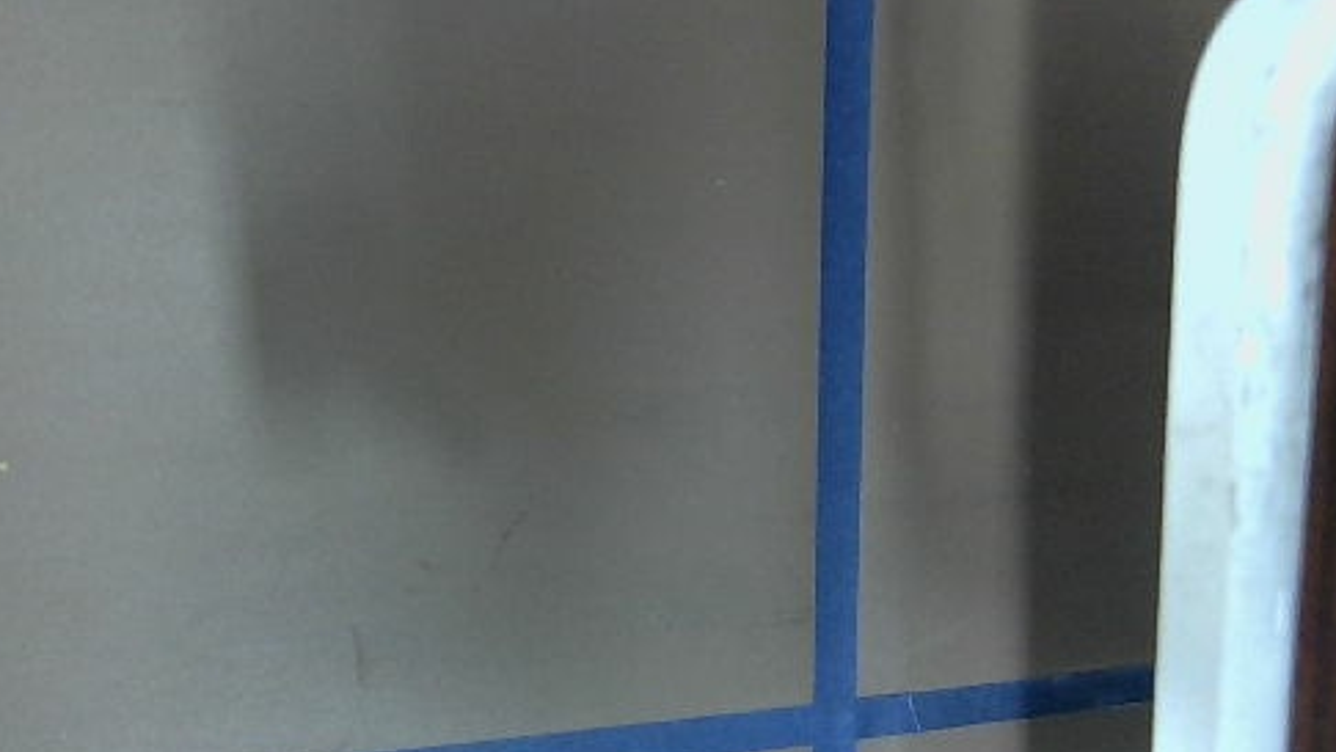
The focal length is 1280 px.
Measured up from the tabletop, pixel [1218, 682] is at 139 mm.
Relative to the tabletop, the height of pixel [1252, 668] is 141 mm.
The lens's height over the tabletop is 248 mm.
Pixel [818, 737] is 0 mm above the tabletop.
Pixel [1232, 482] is 137 mm above the tabletop.
